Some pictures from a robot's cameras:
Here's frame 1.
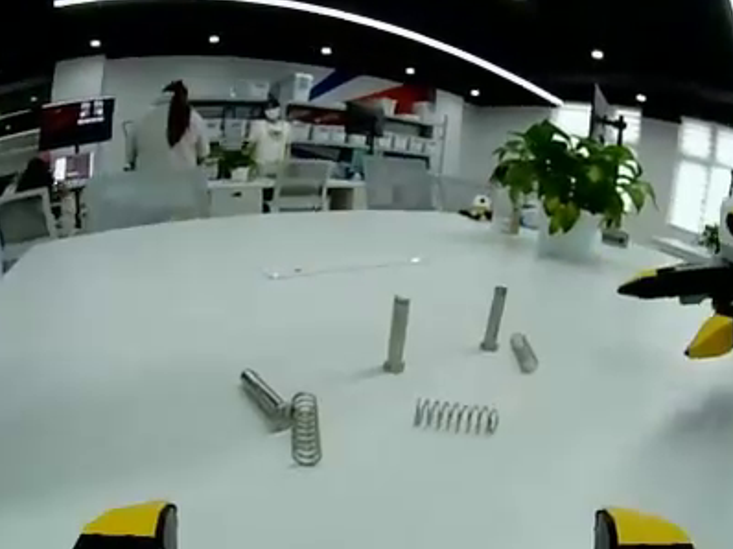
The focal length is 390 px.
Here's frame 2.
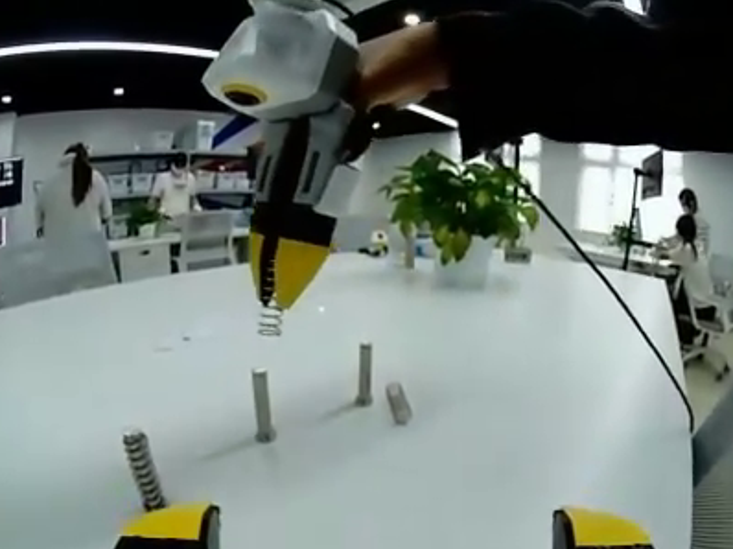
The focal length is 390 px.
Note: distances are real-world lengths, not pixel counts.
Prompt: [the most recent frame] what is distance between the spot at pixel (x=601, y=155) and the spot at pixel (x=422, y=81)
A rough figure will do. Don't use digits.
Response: two hundred twenty-one inches

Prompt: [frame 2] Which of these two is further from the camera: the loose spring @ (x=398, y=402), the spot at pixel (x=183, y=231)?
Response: the spot at pixel (x=183, y=231)

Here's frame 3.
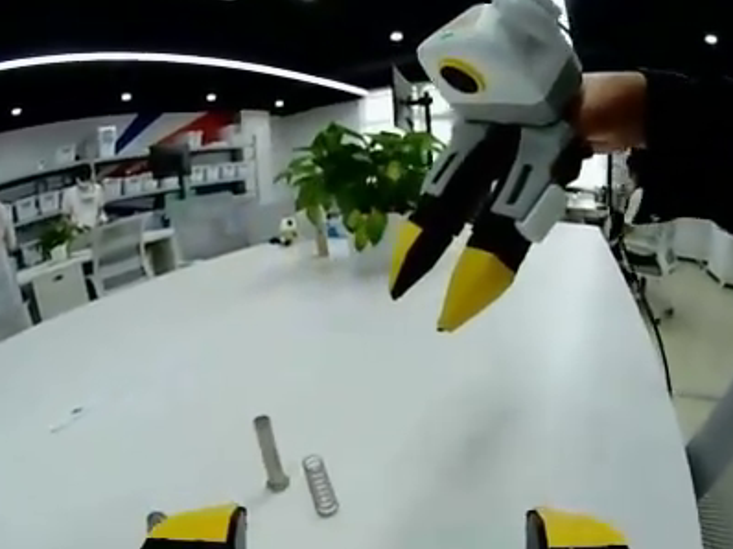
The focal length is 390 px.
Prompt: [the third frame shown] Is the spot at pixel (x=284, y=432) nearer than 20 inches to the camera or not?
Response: yes

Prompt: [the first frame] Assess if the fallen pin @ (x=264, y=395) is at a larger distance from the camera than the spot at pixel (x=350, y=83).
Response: no

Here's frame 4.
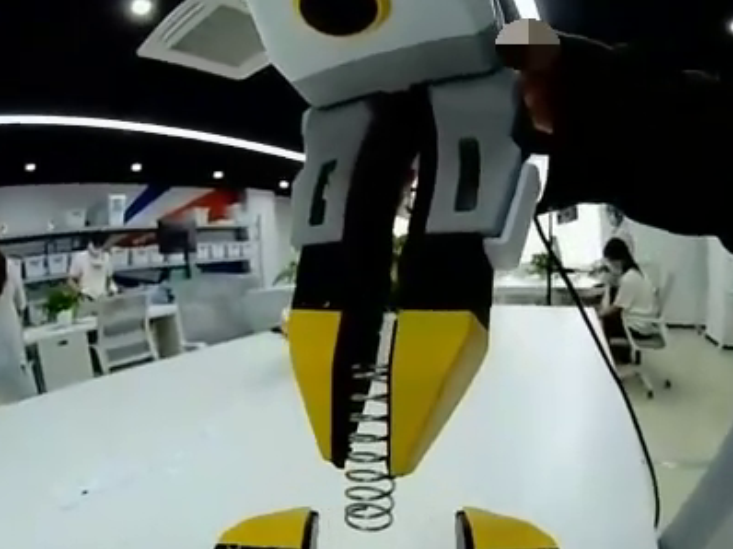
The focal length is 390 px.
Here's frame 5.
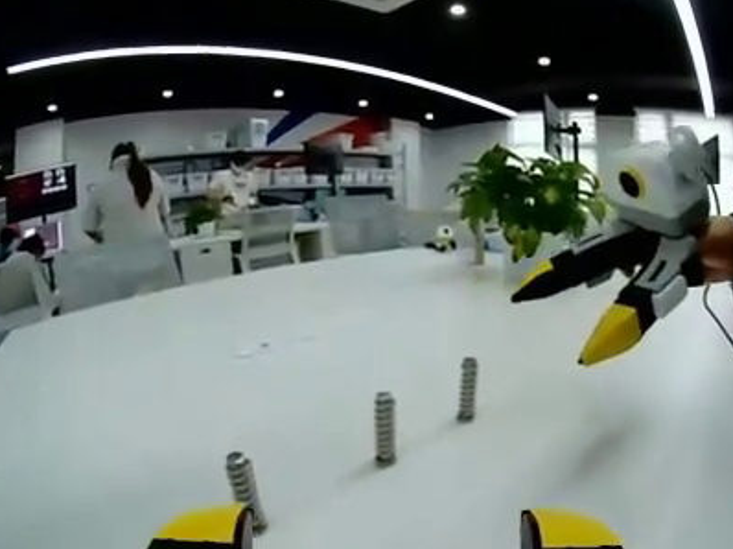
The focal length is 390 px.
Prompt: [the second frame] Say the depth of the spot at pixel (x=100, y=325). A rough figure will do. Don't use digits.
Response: twenty-two inches

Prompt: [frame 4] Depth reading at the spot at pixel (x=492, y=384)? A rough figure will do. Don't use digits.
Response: twenty-seven inches

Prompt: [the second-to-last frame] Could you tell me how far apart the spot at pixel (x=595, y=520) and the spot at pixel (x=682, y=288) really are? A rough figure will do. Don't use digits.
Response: two hundred nineteen inches

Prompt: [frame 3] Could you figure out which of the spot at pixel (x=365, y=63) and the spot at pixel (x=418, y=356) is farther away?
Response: the spot at pixel (x=365, y=63)

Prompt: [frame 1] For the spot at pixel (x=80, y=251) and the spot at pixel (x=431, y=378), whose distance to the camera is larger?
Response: the spot at pixel (x=80, y=251)

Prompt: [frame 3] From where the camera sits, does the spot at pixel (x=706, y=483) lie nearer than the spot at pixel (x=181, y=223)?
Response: yes

